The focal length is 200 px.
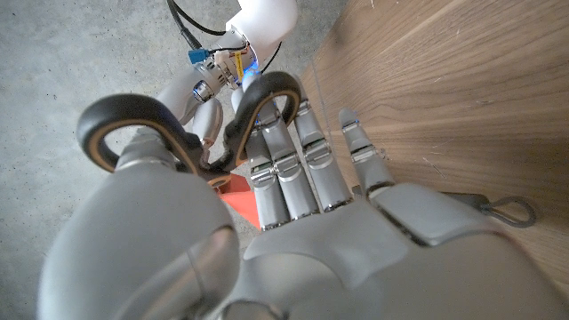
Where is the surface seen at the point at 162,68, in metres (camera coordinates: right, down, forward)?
(-0.467, -0.351, 0.783)

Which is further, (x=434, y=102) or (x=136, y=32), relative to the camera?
(x=136, y=32)

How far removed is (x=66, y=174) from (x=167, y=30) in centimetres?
65.6

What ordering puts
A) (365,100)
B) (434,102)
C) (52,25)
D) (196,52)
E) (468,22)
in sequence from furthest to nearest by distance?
(52,25) > (365,100) > (196,52) > (434,102) > (468,22)

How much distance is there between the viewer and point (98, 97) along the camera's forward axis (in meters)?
0.766

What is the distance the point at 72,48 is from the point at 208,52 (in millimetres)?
859

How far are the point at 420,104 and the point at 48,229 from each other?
1.281 m

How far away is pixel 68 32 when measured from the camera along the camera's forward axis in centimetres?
73.7

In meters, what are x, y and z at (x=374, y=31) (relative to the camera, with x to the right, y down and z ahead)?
(0.147, -0.191, 0.307)

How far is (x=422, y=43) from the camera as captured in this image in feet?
0.768

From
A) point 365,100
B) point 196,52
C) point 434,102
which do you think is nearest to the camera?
point 434,102

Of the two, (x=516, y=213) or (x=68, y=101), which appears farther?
(x=68, y=101)

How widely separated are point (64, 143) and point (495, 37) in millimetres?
1184

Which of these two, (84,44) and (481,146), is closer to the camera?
(481,146)

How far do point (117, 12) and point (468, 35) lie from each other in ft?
3.458

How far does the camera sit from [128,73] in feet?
2.527

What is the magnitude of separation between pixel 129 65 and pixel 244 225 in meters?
0.742

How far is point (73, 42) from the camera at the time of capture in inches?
29.16

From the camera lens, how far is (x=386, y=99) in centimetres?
32.4

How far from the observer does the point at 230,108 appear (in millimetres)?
820

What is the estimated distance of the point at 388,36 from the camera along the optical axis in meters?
0.281

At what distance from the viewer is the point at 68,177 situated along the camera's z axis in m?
0.783

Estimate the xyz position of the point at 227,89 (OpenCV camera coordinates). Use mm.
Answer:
(-218, -287, 812)
